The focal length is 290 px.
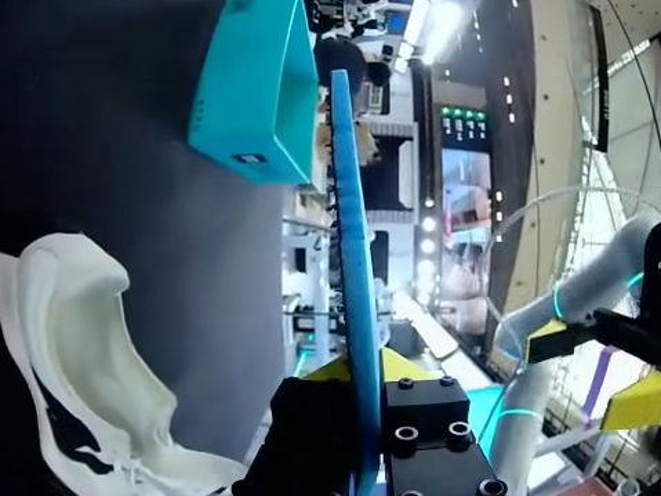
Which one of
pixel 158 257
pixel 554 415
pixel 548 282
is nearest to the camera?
pixel 158 257

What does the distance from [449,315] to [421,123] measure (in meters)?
4.61

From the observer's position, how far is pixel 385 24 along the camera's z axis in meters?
4.91

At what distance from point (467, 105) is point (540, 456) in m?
7.04

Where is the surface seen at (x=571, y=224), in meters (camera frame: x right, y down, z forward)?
(4.649, -0.426, 4.236)

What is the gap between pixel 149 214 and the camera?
0.31 meters

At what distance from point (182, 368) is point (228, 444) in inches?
9.39

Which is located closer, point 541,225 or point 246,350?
point 246,350

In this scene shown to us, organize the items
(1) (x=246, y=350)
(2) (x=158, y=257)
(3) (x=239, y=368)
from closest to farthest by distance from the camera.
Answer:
(2) (x=158, y=257) → (3) (x=239, y=368) → (1) (x=246, y=350)

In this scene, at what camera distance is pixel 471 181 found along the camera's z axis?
6070 millimetres

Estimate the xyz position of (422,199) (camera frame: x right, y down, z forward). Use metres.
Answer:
(2.107, -1.111, 6.402)

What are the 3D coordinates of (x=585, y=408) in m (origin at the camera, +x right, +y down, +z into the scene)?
(1.954, 1.337, 1.378)

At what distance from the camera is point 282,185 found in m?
1.00

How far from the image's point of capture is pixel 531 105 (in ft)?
14.94

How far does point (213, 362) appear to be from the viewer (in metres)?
0.47

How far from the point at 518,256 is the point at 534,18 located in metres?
5.57

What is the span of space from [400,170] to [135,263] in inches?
268.46

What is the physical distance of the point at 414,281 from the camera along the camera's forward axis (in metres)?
6.49

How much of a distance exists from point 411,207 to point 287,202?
463.2cm

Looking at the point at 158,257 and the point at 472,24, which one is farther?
the point at 472,24

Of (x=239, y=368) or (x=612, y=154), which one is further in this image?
(x=612, y=154)

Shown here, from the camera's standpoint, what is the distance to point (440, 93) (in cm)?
601.1

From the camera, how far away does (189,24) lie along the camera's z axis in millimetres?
294
